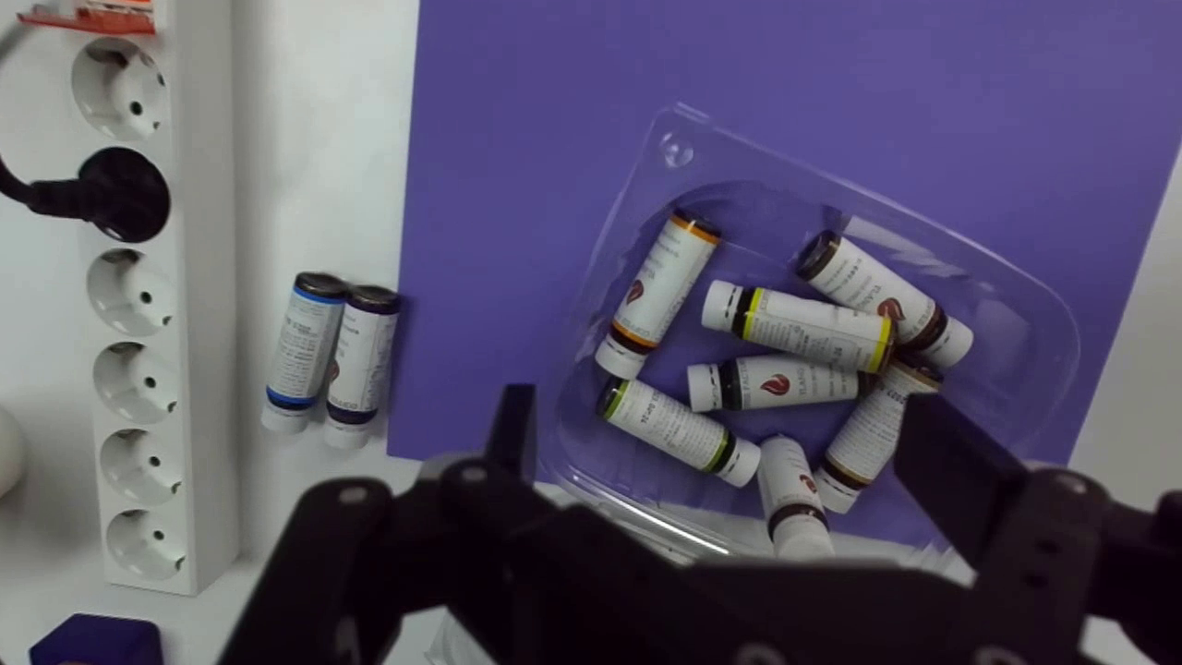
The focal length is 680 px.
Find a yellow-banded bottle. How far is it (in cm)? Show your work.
Location: (813, 325)
Edges: (703, 304), (890, 349)
Apparent size = √((890 - 703)² + (349 - 304)²) = 192 px
Physical size ≈ 7.8 cm
Depth = focal length · physical size / apparent size = 680 · 7.8 / 192 = 27.6 cm
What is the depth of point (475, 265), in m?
0.321
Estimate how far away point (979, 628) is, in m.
0.074
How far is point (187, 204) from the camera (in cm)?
28.7
